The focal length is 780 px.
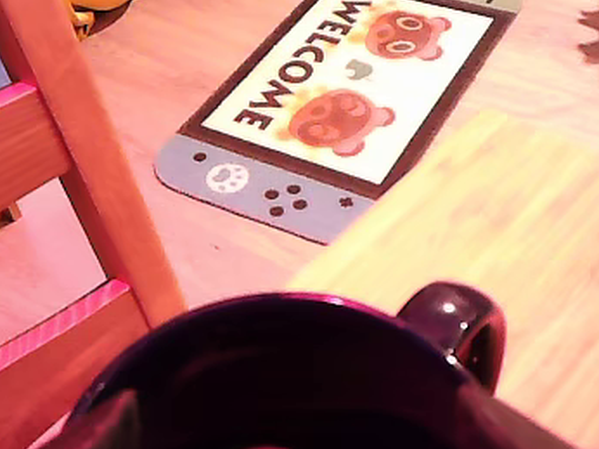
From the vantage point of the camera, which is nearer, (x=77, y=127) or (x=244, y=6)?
(x=77, y=127)

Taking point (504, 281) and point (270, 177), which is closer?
point (504, 281)

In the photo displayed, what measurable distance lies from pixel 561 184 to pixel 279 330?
19.0cm

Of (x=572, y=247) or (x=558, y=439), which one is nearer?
(x=558, y=439)

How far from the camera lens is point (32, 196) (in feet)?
4.632

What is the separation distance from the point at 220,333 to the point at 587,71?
157.8 centimetres

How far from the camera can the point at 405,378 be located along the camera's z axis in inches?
6.13

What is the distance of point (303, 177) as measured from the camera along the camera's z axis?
1394mm

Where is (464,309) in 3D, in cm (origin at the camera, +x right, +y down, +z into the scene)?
(3.6, 1.8, 17.1)

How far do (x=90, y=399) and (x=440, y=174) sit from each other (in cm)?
20.8

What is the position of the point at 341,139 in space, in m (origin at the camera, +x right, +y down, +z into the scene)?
(0.079, -0.158, 1.463)

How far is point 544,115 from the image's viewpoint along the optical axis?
1503 millimetres

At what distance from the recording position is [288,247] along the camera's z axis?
1278 mm

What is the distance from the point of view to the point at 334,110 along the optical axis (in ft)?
5.016

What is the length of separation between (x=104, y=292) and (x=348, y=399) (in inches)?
11.88

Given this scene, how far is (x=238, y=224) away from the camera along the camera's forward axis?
132.3cm

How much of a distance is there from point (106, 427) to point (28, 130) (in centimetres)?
28.9

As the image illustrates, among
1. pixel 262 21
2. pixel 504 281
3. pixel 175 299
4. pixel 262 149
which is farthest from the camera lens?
pixel 262 21

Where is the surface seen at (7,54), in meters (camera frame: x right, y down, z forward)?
(-0.137, -0.080, 0.364)

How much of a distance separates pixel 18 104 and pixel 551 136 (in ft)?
0.786

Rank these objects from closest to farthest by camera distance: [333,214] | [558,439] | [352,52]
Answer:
[558,439] → [333,214] → [352,52]

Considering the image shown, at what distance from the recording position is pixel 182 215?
53.08 inches

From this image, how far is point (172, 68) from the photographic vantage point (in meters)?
1.690
